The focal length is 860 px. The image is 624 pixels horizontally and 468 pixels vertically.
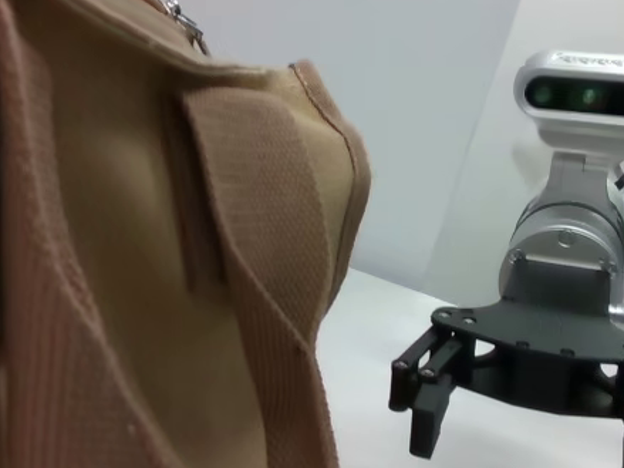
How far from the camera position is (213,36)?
90.0cm

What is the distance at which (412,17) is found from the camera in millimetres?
893

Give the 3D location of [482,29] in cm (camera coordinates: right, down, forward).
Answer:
(17.6, -21.2, 89.3)

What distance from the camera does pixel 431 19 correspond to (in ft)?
2.929

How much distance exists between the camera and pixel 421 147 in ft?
3.050

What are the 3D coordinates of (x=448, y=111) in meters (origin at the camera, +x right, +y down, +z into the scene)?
(0.145, -0.130, 0.918)

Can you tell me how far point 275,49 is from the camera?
901mm

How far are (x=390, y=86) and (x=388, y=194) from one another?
4.61 inches

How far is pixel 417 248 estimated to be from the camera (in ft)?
3.148

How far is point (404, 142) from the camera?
3.045ft

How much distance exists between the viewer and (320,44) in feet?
2.953

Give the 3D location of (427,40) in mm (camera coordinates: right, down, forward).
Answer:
(120, -202, 899)

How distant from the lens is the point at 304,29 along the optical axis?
0.896 metres
